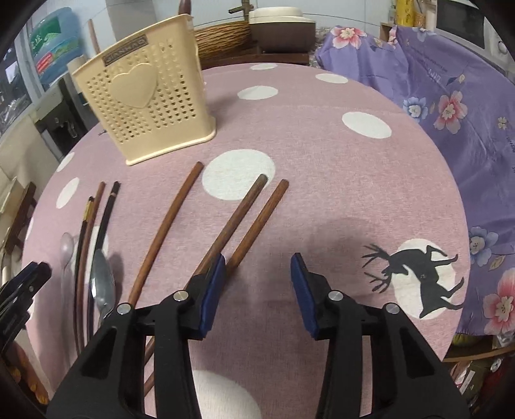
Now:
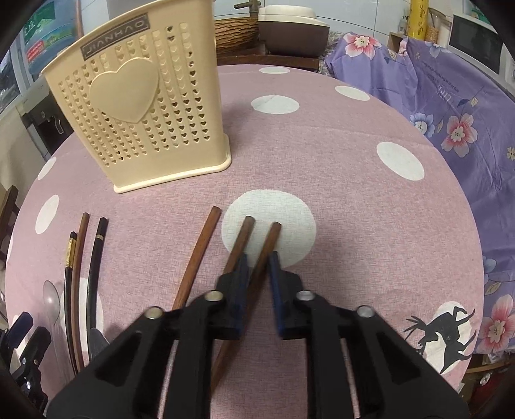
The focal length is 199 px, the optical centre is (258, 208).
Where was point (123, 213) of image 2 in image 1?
[132, 177]
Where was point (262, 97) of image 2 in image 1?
[247, 88]
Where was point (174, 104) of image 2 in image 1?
[169, 93]
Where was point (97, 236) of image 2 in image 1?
[111, 194]
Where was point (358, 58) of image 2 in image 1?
[344, 49]
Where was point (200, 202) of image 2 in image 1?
[189, 162]
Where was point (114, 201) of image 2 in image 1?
[126, 171]
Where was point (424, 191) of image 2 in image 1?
[389, 146]
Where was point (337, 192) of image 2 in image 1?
[297, 147]
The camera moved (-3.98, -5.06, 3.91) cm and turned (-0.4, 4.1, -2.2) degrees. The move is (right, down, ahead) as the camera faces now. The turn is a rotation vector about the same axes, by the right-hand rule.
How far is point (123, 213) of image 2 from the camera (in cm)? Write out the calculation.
In image 1: (132, 177)
Lens distortion: too large to triangulate
Estimated depth ≈ 15.8 cm
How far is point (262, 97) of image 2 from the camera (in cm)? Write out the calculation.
In image 1: (247, 88)
Lens distortion: too large to triangulate
Estimated depth ≈ 27.8 cm
